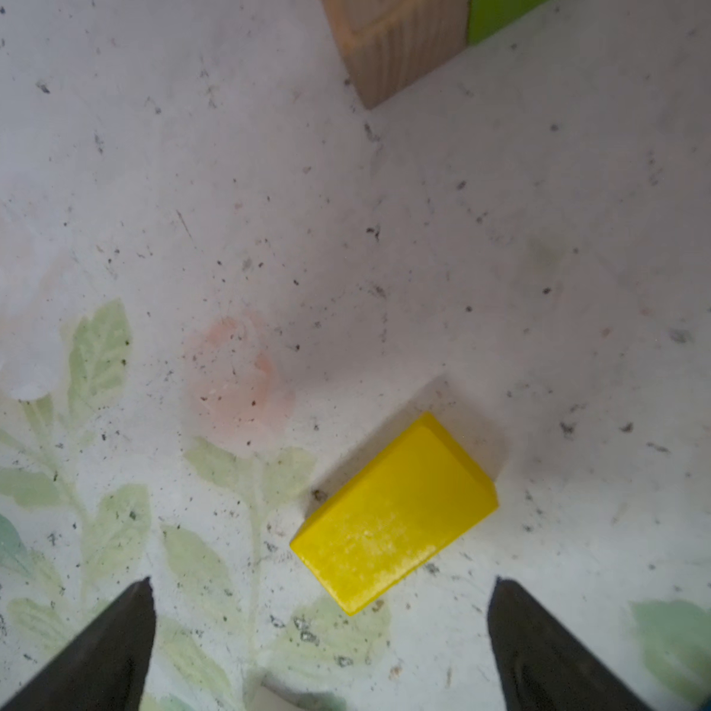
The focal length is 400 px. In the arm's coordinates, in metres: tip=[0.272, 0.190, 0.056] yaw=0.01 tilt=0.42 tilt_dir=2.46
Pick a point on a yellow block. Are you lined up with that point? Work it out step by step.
Yellow block: pixel (422, 492)
Where the gripper would land: (350, 530)
Offset right in the image ≈ 0.021 m
Offset up in the image ≈ 0.015 m
Image right, in the arm's axes = (cos(yaw), sin(yaw)) = (cos(0.01), sin(0.01)) = (1.000, 0.010)
Image up, in the arm's axes = (-sin(yaw), cos(yaw)) = (-0.010, 1.000)
Move = offset right × image right + offset up × image up = 0.021 × (1.000, 0.010) + 0.015 × (-0.010, 1.000) = (0.021, 0.015) m
Goal = tip + move = (0.272, 0.190) + (0.021, 0.015) = (0.293, 0.205) m
Distance to move = √(0.021² + 0.015²) = 0.026 m
Lined up (within 0.02 m)? 0.026 ≥ 0.02, so no
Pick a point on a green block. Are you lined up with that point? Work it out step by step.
Green block: pixel (481, 23)
Where the gripper would land: (350, 530)
Offset right in the image ≈ 0.029 m
Offset up in the image ≈ 0.128 m
Image right, in the arm's axes = (cos(yaw), sin(yaw)) = (cos(0.01), sin(0.01)) = (1.000, 0.010)
Image up, in the arm's axes = (-sin(yaw), cos(yaw)) = (-0.010, 1.000)
Move = offset right × image right + offset up × image up = 0.029 × (1.000, 0.010) + 0.128 × (-0.010, 1.000) = (0.028, 0.128) m
Goal = tip + move = (0.272, 0.190) + (0.028, 0.128) = (0.300, 0.318) m
Distance to move = √(0.028² + 0.128²) = 0.131 m
Lined up (within 0.02 m)? 0.131 ≥ 0.02, so no
